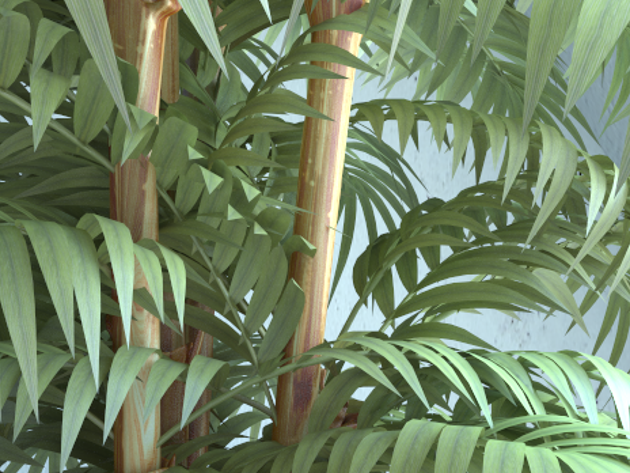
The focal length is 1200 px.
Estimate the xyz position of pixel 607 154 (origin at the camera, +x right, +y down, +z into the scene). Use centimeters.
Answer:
(51, -14, 206)

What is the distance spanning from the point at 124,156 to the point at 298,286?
0.42 feet

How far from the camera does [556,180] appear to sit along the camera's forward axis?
2.21 feet

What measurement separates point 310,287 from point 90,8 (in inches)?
16.4

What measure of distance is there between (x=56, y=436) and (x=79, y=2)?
1.94 ft

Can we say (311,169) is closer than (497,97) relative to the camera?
Yes

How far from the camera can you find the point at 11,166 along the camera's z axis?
0.67m

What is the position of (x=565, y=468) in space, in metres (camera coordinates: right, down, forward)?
(0.13, 0.12, 0.63)

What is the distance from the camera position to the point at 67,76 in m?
0.57

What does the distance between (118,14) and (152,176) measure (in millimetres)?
83

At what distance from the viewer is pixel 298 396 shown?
0.66 meters

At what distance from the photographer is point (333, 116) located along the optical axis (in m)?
0.64

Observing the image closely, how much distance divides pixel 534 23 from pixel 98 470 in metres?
0.57

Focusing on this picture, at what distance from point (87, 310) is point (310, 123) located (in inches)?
7.5

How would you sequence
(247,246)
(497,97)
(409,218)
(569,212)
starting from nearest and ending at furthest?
(247,246), (409,218), (569,212), (497,97)

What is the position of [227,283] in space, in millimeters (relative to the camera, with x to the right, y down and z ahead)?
(-49, 26, 679)

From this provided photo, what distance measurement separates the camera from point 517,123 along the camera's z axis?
0.69 metres

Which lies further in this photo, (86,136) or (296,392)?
(296,392)

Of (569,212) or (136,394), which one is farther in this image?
(569,212)

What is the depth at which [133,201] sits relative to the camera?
2.00 ft

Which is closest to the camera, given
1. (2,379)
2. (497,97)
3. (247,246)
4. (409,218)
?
(2,379)

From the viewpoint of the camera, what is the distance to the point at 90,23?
0.24 meters

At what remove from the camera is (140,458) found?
0.63 m
